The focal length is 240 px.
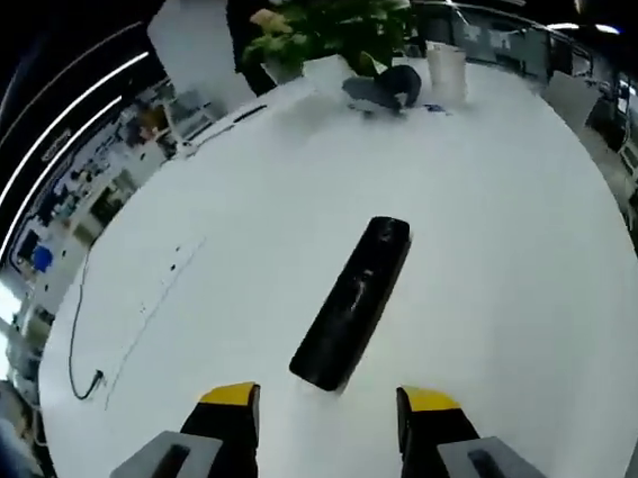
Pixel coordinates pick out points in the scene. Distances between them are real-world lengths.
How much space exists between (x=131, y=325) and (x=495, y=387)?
0.407m

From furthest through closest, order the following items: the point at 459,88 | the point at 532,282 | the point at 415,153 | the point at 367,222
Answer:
1. the point at 459,88
2. the point at 415,153
3. the point at 367,222
4. the point at 532,282

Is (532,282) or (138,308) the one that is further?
(138,308)

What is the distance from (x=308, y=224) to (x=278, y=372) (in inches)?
5.97

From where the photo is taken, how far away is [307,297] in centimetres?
19.7

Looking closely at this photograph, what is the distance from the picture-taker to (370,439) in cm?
11.1

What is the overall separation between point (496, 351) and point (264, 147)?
463mm

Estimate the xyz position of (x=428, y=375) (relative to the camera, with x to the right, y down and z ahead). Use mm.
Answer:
(74, 91, 130)

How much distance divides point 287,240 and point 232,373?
0.142 metres

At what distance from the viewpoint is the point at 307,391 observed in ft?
0.474

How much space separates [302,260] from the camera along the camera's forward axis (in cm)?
22.5

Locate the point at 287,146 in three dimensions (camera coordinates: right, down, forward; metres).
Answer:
(-0.057, -0.165, 0.401)

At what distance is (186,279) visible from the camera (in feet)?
0.840

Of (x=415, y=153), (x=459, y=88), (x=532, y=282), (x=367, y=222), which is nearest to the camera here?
(x=532, y=282)

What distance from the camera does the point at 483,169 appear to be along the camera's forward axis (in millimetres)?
244

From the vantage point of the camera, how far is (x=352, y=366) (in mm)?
149

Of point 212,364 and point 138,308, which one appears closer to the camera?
point 212,364

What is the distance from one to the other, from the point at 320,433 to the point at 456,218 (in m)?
0.222

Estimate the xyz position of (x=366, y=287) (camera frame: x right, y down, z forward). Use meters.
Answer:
(0.035, 0.036, 0.171)

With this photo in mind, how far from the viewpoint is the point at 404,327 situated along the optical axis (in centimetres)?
15.7

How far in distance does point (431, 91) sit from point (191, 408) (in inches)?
26.32

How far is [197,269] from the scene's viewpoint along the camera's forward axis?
261 mm
